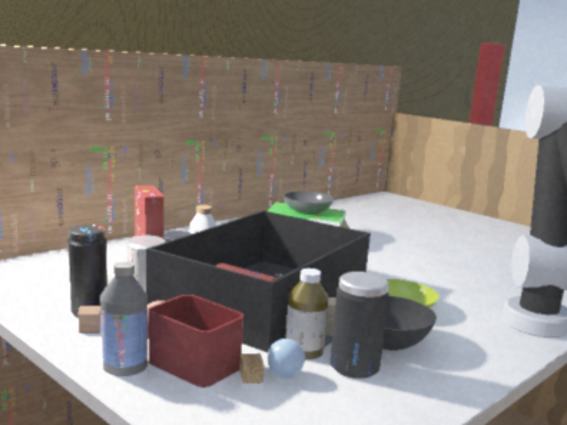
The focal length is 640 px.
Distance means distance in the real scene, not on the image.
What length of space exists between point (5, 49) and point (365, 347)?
911 mm

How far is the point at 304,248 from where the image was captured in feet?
4.56

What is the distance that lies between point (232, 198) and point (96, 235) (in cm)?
74.8

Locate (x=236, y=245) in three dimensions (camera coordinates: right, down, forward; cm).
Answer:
(-9.9, 7.0, 135.4)

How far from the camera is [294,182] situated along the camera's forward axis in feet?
6.43

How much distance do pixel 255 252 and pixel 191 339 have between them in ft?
1.78

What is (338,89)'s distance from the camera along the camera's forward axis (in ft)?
6.61

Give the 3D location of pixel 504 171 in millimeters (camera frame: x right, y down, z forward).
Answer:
(684, -128, 1980)

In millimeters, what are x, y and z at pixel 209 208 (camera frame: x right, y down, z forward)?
(-157, -8, 1365)

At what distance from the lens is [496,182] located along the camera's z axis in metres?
2.00

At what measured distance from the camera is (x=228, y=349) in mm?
923

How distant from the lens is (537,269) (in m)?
1.12

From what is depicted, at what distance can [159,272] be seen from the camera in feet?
3.64

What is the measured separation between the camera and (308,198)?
1.66m

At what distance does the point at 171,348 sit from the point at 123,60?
792mm

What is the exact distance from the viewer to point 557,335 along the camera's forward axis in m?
1.14
